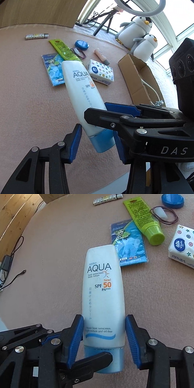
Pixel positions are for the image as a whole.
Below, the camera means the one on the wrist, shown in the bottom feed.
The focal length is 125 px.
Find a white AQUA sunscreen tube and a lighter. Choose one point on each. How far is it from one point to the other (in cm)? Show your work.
White AQUA sunscreen tube: at (103, 295), depth: about 11.0 cm
Lighter: at (108, 199), depth: about 26.4 cm
Gap across the image: about 22.9 cm
Depth gap = 26.4 - 11.0 = 15.4 cm
Straight-line distance = sqrt(gap across the image^2 + depth gap^2) = sqrt(22.9^2 + 15.4^2) = 27.6 cm
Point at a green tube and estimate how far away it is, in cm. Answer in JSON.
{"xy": [144, 220], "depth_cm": 19.1}
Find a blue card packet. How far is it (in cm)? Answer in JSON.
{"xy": [128, 244], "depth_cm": 19.8}
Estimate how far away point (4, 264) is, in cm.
41.3
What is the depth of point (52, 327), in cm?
22.7
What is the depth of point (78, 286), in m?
0.23
